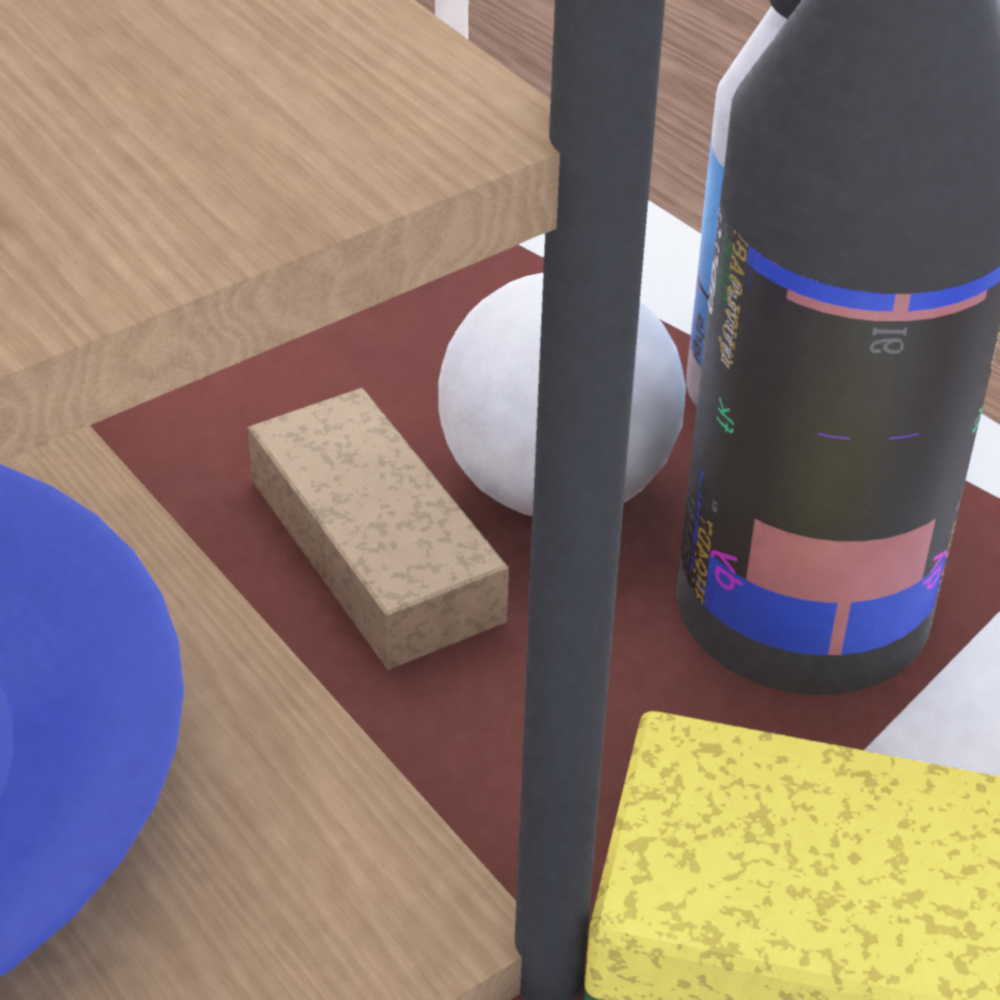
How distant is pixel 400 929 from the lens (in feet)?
1.494

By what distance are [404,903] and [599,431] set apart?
15.9 cm

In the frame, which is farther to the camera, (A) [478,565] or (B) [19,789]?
(A) [478,565]

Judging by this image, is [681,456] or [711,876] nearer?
[711,876]

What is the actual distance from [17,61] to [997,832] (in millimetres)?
268

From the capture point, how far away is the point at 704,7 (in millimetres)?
2174

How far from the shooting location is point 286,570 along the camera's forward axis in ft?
1.824

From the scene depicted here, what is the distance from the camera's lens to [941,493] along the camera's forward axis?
0.491 meters

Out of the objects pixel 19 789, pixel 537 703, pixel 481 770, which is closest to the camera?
pixel 537 703

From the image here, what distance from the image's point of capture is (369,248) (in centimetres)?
29.7

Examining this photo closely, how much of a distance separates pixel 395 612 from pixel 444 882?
0.079 metres

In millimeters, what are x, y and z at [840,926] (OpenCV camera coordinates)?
(72, 90, 438)

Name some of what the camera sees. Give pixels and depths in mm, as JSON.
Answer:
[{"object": "box", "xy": [378, 527], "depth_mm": 538}]

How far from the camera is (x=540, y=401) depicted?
1.136 feet

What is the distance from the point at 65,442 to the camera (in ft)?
1.874

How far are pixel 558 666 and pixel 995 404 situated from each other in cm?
138.7

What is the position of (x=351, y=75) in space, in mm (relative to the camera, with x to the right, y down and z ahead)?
(-23, -67, 325)

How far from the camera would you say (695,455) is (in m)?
0.512
